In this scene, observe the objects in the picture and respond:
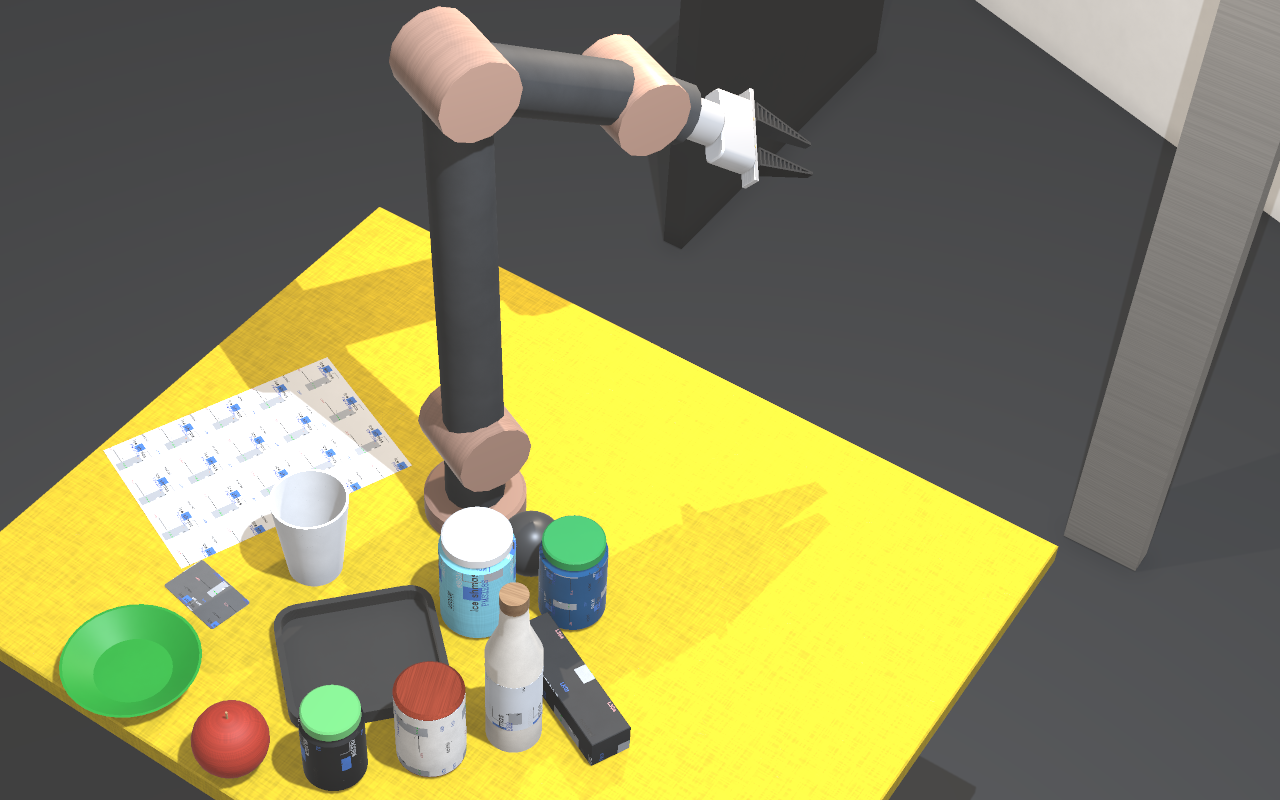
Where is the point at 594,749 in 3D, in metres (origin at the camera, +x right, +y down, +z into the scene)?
(-0.047, 0.364, 2.244)

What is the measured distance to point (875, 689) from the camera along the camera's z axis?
7.707 feet

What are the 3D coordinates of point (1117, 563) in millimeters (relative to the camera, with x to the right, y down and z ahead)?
(811, 278, 3654)

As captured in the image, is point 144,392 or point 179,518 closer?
point 179,518

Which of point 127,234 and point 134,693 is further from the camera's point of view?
point 127,234

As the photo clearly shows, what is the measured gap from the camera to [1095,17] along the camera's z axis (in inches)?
175.72

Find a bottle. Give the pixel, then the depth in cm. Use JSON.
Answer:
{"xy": [513, 675], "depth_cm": 217.2}

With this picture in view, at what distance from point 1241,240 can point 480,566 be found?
1379 mm

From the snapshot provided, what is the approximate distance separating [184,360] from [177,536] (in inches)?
58.23

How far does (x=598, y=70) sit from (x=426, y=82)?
0.795ft

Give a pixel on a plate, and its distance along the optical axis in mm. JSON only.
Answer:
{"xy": [130, 660], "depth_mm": 2326}

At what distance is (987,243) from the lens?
4.199 meters

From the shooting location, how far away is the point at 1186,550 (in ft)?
12.077

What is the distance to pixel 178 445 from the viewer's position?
2.547 m

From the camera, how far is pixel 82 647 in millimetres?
2322

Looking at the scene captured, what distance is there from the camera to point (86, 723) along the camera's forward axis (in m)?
3.338

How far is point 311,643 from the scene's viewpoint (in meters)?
2.354

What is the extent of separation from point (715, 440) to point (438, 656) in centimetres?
45.8

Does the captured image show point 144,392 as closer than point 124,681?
No
